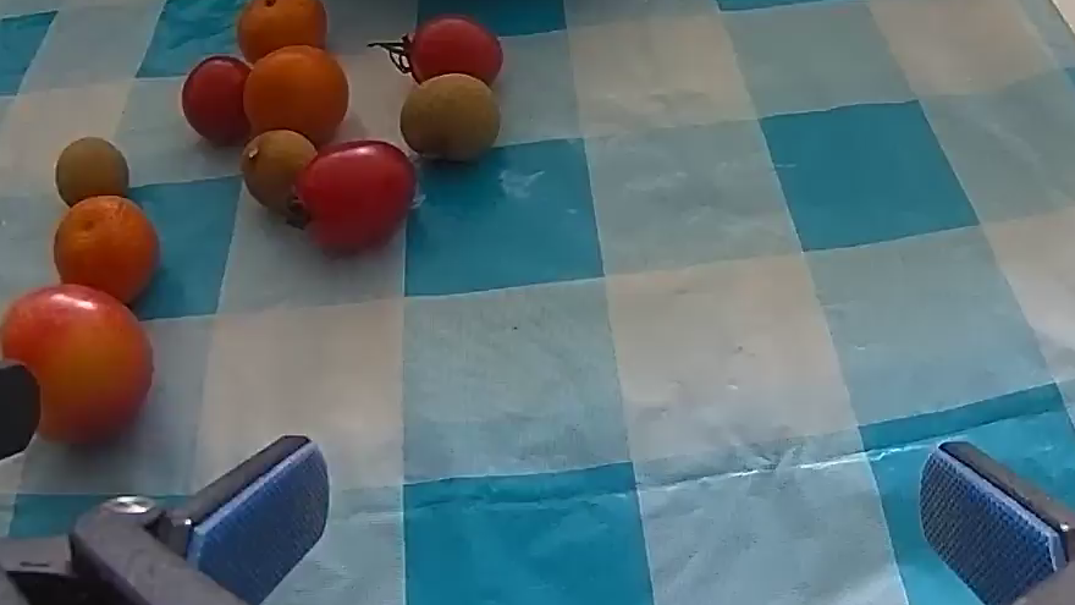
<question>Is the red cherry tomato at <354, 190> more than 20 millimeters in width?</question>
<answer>Yes.</answer>
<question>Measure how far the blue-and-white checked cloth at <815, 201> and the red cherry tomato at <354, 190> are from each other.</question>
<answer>126 millimeters.</answer>
